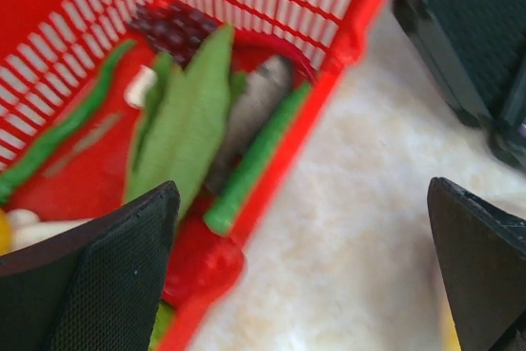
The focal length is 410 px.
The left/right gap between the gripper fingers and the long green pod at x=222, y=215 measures 0.078 meters left.
